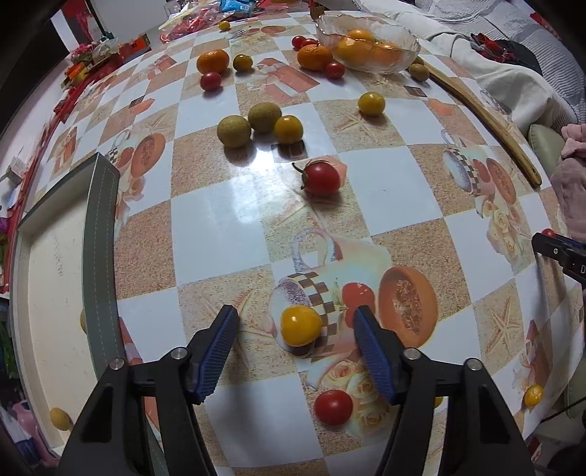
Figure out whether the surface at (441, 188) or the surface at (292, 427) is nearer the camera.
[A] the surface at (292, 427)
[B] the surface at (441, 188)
[A] the surface at (292, 427)
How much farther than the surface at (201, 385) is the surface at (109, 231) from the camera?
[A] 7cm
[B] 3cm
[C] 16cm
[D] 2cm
[A] 7cm
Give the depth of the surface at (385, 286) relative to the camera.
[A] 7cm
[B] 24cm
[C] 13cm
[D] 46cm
[C] 13cm
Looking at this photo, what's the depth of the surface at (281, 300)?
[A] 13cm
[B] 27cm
[A] 13cm
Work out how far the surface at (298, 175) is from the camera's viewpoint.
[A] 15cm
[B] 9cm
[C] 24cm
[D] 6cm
[A] 15cm
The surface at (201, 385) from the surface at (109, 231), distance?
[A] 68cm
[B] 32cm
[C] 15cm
[C] 15cm
